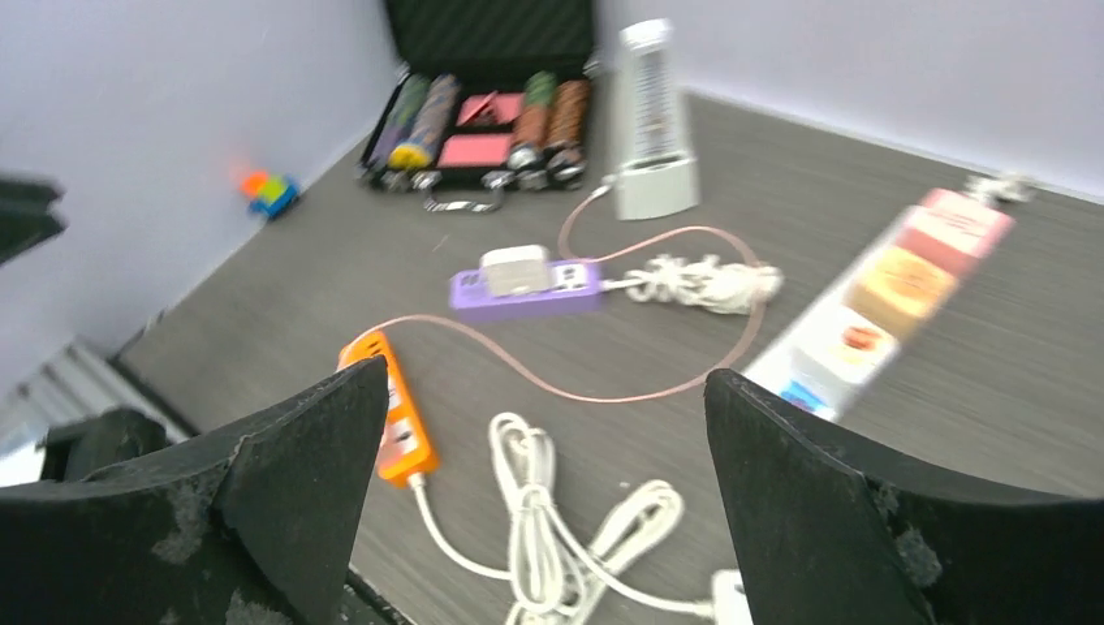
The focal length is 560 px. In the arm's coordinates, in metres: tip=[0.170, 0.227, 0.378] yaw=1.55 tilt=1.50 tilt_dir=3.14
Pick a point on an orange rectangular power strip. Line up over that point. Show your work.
Orange rectangular power strip: at (408, 456)
Going straight down, the gripper lands at: (630, 596)
Offset right in the picture ≈ -0.189 m
Offset up in the picture ≈ 0.116 m
Picture right, in the arm's axes = (cos(yaw), sin(yaw)) = (cos(1.55), sin(1.55)) = (0.021, 1.000)
Picture up, in the arm's axes = (-sin(yaw), cos(yaw)) = (-1.000, 0.021)
Move = offset right × picture right + offset up × picture up = -0.189 × (0.021, 1.000) + 0.116 × (-1.000, 0.021) = (-0.120, -0.187) m
New position = tip + move = (0.170, 0.227) + (-0.120, -0.187) = (0.050, 0.040) m
Length of the move = √((-0.120)² + (-0.187)²) = 0.222 m
Lined up to begin with (within 0.02 m)? 0.222 ≥ 0.02, so no
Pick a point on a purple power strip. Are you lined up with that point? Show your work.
Purple power strip: at (573, 298)
Going straight down, the gripper lands at: (630, 596)
Offset right in the picture ≈ -0.038 m
Offset up in the picture ≈ 0.278 m
Picture right, in the arm's axes = (cos(yaw), sin(yaw)) = (cos(1.55), sin(1.55)) = (0.021, 1.000)
Picture up, in the arm's axes = (-sin(yaw), cos(yaw)) = (-1.000, 0.021)
Move = offset right × picture right + offset up × picture up = -0.038 × (0.021, 1.000) + 0.278 × (-1.000, 0.021) = (-0.279, -0.032) m
New position = tip + move = (0.170, 0.227) + (-0.279, -0.032) = (-0.109, 0.195) m
Length of the move = √((-0.279)² + (-0.032)²) = 0.281 m
Lined up (within 0.02 m)? 0.281 ≥ 0.02, so no
